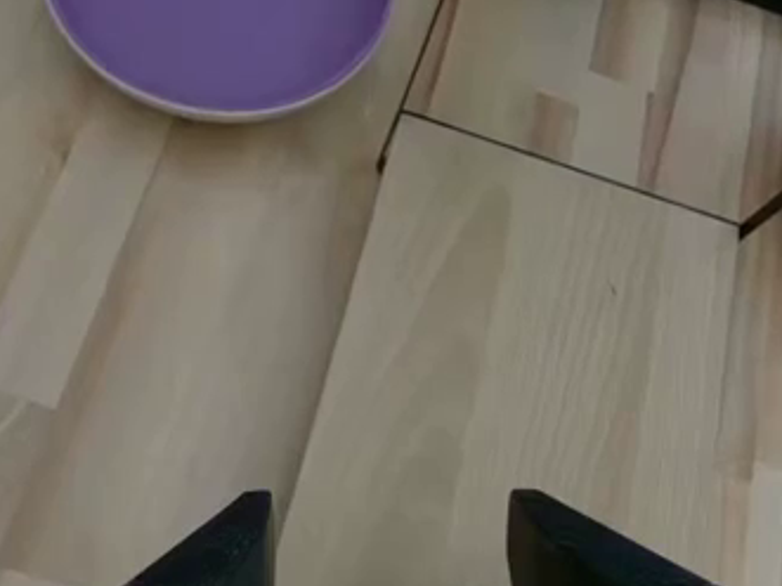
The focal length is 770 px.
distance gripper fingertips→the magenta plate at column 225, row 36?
Approx. 0.412 meters.
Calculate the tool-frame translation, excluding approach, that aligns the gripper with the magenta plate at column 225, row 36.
Left by 0.070 meters; up by 0.092 meters.
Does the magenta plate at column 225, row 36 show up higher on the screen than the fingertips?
Yes.
